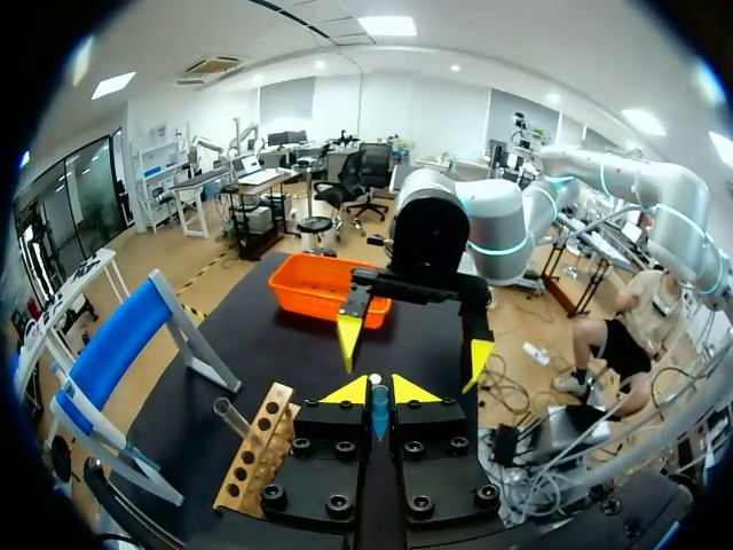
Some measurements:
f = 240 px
camera range to the surface at (323, 240): 2.51 m
straight-line distance the surface at (323, 240) to the surface at (381, 210): 1.05 m
the surface at (252, 120) → the surface at (480, 123) length: 5.31 m
nearer the camera, the surface at (480, 123) or the surface at (477, 433): the surface at (477, 433)
extra camera distance the surface at (316, 224) compared to the surface at (250, 361): 1.54 m
the surface at (477, 433) ↔ the surface at (316, 224) distance: 1.96 m
